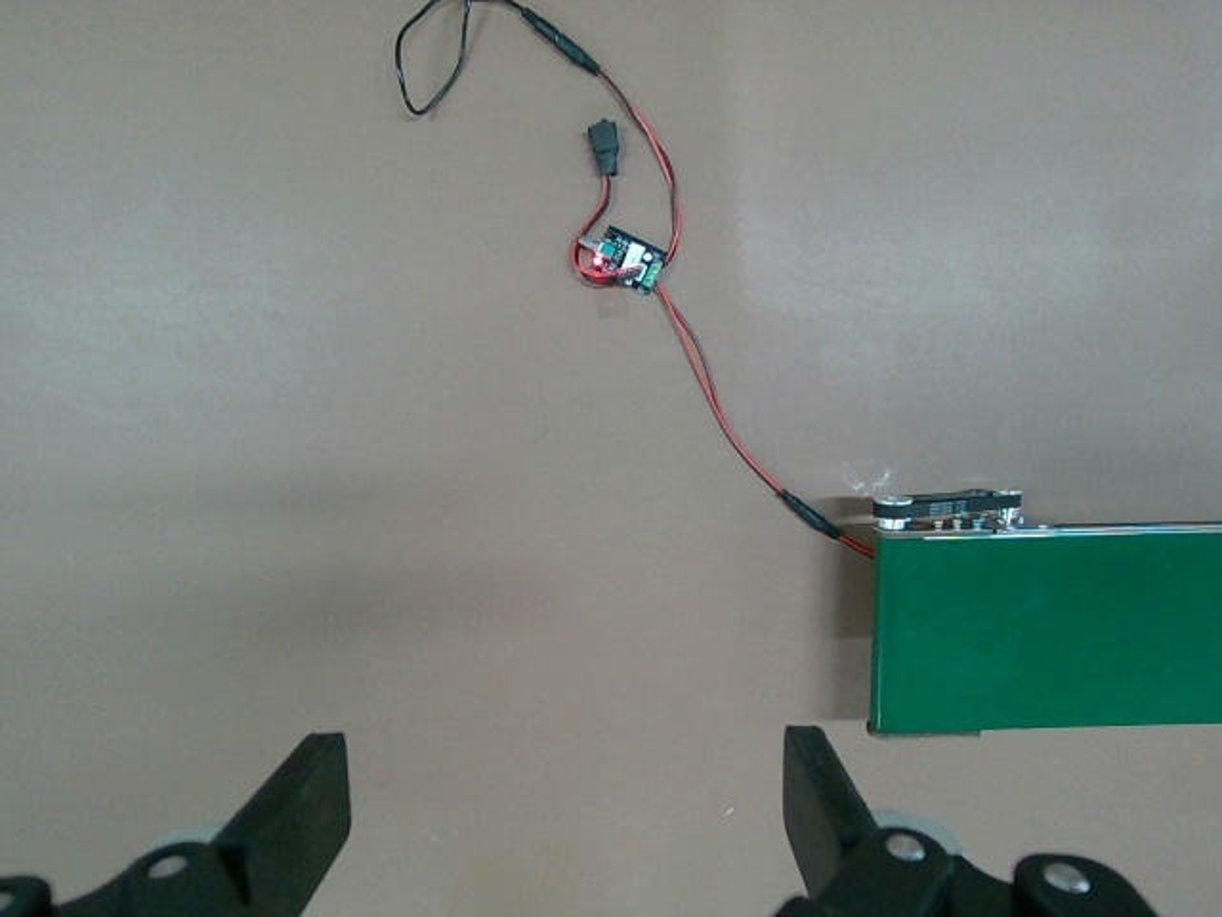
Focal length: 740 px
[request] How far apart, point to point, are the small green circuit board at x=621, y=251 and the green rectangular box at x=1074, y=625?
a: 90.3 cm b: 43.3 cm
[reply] b
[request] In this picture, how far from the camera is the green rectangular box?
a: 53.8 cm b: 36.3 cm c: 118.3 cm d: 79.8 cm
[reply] a
